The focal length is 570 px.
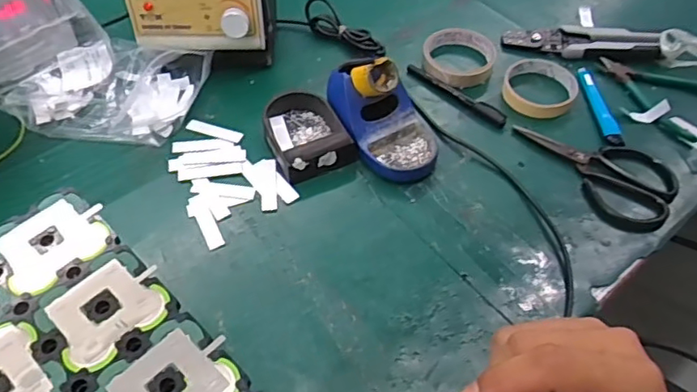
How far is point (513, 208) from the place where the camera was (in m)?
0.561

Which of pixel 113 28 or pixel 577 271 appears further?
pixel 113 28

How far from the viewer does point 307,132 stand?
613 mm

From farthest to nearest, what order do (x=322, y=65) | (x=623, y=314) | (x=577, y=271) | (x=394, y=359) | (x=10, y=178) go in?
(x=623, y=314) > (x=322, y=65) > (x=10, y=178) > (x=577, y=271) > (x=394, y=359)

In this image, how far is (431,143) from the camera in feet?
1.957

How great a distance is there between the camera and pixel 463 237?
53.9cm

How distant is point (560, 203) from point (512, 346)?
1.068ft

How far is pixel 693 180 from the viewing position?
573 millimetres

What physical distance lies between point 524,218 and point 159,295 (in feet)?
1.150

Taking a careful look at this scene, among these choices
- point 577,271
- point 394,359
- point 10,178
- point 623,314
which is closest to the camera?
point 394,359

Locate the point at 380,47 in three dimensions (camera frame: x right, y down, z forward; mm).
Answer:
(39, -180, 688)

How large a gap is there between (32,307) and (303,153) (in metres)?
0.282

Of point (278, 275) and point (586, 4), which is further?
point (586, 4)

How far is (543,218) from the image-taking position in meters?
0.551

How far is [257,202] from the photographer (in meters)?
0.569

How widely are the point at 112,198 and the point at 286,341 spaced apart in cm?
23.1

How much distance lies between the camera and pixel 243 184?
1.905 feet

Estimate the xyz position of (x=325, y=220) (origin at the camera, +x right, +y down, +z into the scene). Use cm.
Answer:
(-2.3, 2.4, 55.8)

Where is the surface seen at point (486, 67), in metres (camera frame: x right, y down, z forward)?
(0.163, -0.152, 0.670)

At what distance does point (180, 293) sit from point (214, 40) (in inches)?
11.15

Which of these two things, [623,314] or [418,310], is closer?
[418,310]

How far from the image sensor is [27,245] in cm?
38.1

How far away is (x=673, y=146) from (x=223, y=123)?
0.490 metres
